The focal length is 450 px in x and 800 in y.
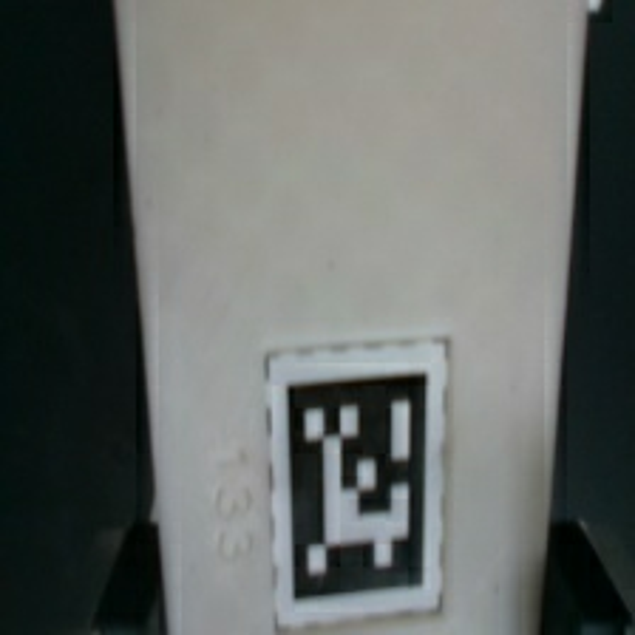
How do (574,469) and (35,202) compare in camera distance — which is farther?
(574,469)

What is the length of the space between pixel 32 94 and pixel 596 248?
0.924ft

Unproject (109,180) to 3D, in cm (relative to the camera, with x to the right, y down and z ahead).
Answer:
(-10.2, -3.6, 21.5)

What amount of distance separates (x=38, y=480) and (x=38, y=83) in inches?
4.59

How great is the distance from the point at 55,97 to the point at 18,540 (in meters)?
0.138

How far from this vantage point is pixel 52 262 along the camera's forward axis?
0.721 feet

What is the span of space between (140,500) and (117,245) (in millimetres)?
80

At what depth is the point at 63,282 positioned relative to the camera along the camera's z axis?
0.728 feet

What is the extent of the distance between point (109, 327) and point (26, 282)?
40mm

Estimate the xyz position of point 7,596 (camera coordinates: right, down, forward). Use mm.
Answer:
(-177, 90, 251)

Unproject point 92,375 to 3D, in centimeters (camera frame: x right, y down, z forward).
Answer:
(-11.8, 1.8, 23.1)

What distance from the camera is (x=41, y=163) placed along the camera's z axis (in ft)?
0.694

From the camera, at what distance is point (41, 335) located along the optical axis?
0.741 ft

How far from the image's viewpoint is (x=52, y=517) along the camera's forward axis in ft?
0.799

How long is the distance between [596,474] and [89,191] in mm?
285

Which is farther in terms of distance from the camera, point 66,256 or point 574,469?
point 574,469

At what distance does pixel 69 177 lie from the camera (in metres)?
0.213

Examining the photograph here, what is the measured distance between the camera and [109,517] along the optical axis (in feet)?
0.804

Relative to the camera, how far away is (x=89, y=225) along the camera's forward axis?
21.8 centimetres

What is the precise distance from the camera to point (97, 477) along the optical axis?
24.1 centimetres

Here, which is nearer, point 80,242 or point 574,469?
point 80,242
